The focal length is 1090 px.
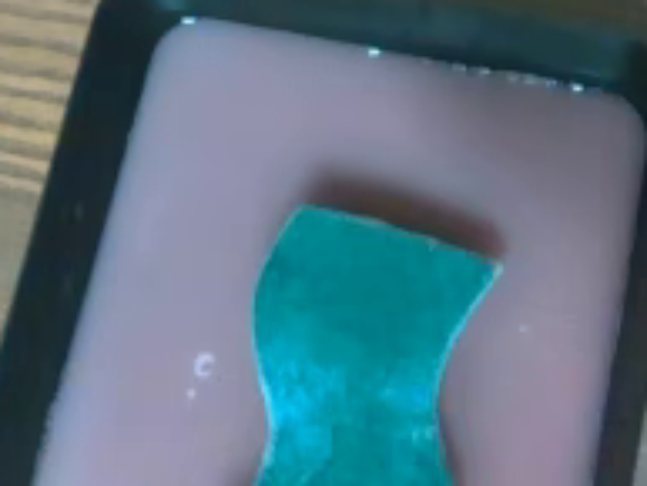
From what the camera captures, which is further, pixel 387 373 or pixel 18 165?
pixel 18 165

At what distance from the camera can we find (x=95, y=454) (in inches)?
14.28

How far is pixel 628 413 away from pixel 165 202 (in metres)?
0.163

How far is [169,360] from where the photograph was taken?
364 mm

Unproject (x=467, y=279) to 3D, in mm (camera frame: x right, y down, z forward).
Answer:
(43, 10, 325)

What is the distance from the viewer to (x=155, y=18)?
374 mm

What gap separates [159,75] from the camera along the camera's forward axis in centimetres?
37.7

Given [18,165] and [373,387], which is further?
[18,165]

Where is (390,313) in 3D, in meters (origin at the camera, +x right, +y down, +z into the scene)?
(0.020, 0.020, 0.327)

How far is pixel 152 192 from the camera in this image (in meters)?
0.372

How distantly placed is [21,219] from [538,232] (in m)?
0.176

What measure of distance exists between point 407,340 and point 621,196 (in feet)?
0.284

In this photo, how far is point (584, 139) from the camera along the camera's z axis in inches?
13.90

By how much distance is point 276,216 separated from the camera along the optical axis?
36.5 cm

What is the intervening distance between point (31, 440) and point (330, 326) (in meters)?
0.106

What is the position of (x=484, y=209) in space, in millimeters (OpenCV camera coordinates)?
(52, -12, 355)

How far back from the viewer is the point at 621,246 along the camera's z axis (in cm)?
34.8

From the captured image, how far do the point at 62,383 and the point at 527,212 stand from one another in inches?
6.39

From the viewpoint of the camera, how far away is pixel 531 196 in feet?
1.160

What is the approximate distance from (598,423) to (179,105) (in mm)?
172
